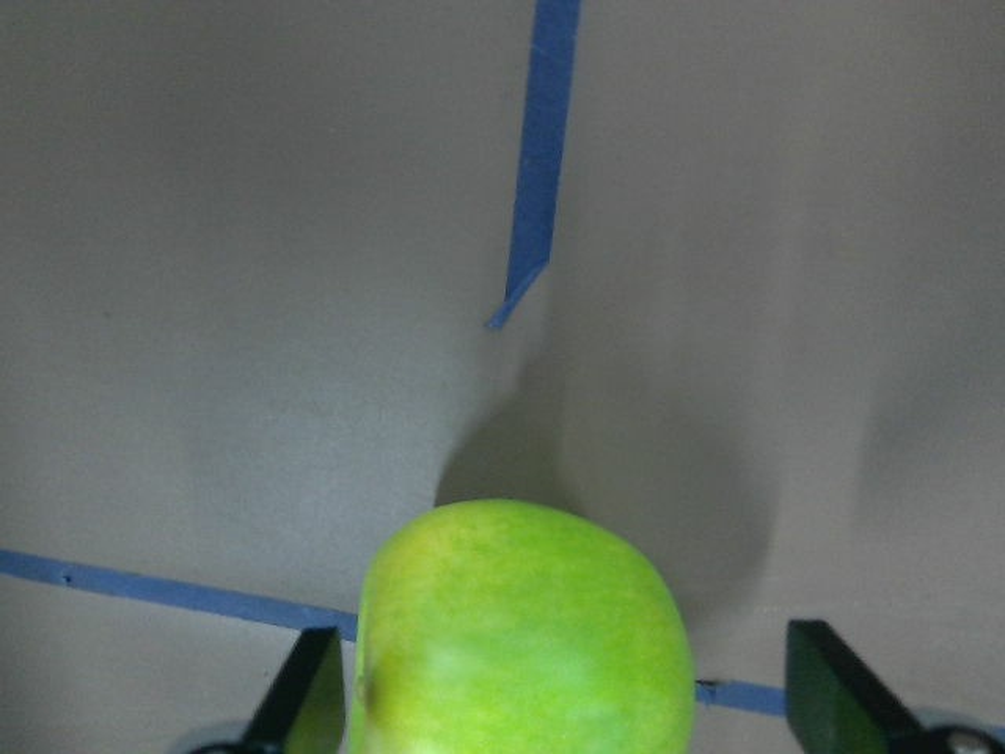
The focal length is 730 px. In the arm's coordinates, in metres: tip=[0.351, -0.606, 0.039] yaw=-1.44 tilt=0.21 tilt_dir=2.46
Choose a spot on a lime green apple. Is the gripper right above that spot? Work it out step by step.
Lime green apple: pixel (522, 632)
Going straight down, the gripper lands at: (559, 640)
Offset right in the picture ≈ -0.008 m
Offset up in the picture ≈ 0.001 m
Picture right, in the arm's axes = (cos(yaw), sin(yaw)) = (cos(-1.44), sin(-1.44)) = (0.130, -0.991)
Picture up, in the arm's axes = (-sin(yaw), cos(yaw)) = (0.991, 0.130)
Move = offset right × picture right + offset up × picture up = -0.008 × (0.130, -0.991) + 0.001 × (0.991, 0.130) = (0.000, 0.008) m
Goal = tip + move = (0.351, -0.606) + (0.000, 0.008) = (0.351, -0.598) m
Distance to move = √(0.000² + 0.008²) = 0.008 m
Lined up (within 0.02 m)? 0.008 < 0.02, so yes
